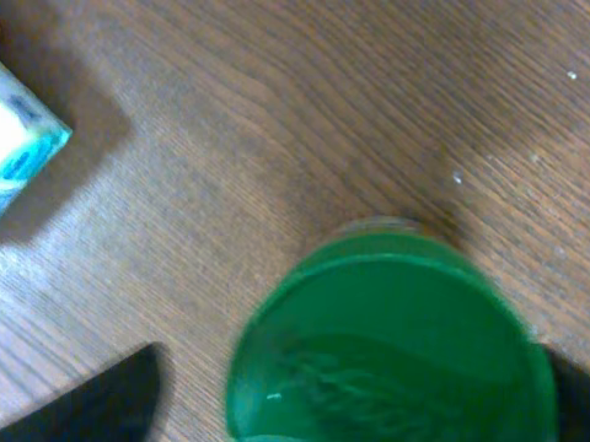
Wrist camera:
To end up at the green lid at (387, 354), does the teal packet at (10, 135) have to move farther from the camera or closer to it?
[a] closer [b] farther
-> a
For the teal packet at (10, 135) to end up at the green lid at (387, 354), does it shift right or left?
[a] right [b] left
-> a
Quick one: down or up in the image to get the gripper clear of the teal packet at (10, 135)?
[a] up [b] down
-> b
